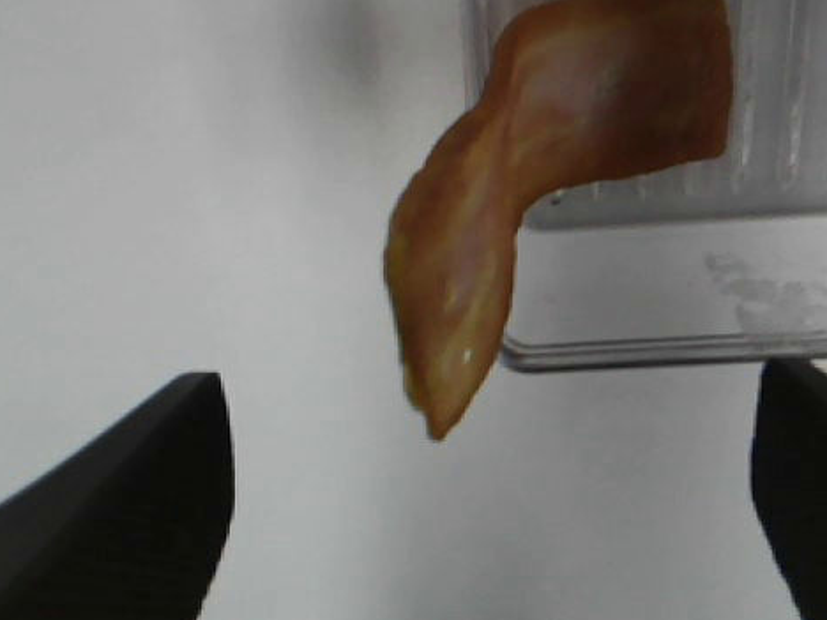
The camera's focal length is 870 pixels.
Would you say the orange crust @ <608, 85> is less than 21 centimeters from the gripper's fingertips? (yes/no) yes
